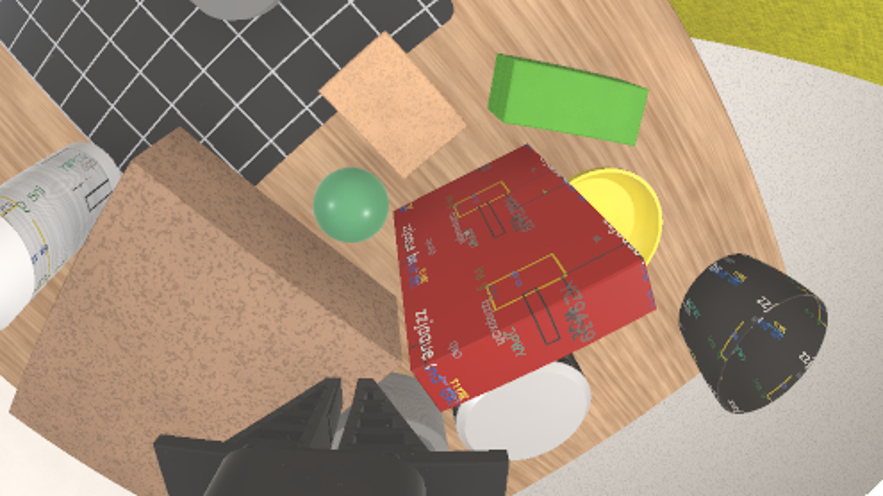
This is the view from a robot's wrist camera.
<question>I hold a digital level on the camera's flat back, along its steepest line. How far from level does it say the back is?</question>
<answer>28°</answer>
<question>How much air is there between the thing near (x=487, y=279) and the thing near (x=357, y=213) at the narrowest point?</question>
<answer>0.006 metres</answer>
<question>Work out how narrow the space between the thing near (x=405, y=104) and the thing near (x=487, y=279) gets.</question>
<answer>0.017 metres</answer>
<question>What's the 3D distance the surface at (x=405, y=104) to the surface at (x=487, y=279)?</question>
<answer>0.120 metres</answer>
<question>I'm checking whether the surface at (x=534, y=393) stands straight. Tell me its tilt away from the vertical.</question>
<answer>90°</answer>
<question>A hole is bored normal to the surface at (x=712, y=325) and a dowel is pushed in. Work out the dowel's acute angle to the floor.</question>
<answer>6°</answer>
